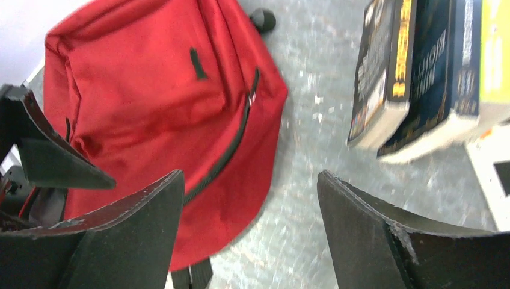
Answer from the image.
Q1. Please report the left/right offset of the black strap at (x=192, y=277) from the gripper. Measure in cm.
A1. left: 7.5

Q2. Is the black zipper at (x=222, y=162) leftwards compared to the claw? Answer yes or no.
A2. yes

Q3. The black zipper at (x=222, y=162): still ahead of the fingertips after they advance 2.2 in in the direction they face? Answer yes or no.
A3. yes

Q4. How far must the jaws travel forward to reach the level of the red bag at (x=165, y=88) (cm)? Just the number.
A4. 19.0

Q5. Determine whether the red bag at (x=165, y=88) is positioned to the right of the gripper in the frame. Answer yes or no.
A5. no

